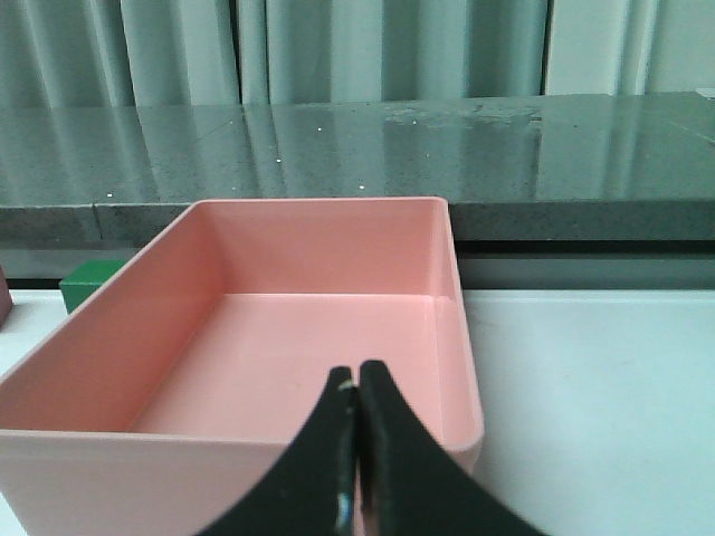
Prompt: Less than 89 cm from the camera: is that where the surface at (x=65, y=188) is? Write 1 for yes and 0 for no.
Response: 1

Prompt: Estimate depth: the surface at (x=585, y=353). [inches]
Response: 17.5

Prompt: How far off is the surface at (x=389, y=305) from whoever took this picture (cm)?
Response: 52.3

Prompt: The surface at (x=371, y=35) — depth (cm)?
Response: 97.7

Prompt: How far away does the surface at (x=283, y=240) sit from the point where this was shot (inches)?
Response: 21.0

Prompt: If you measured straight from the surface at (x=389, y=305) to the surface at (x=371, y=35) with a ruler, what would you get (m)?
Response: 0.633

